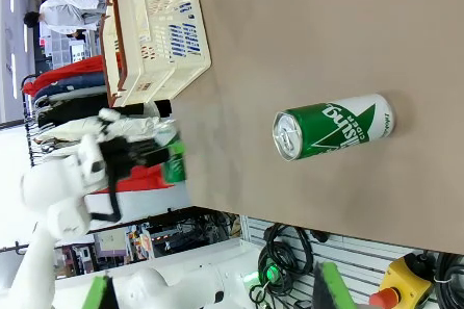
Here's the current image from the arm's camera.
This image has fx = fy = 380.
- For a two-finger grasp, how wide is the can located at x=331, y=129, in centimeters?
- 5 centimetres.
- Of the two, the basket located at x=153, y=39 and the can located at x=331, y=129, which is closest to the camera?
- The can.
